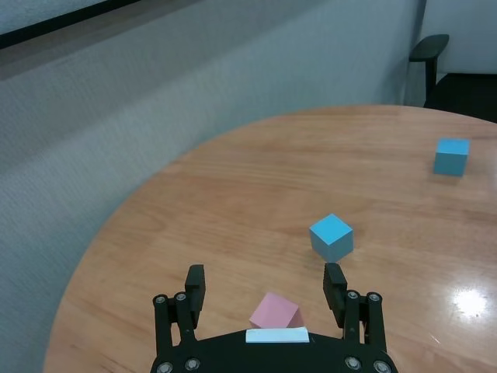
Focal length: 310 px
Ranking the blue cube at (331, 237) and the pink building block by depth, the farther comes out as the blue cube.
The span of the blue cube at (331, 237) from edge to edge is 0.042 metres.
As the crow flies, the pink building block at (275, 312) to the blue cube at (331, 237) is 0.090 metres.
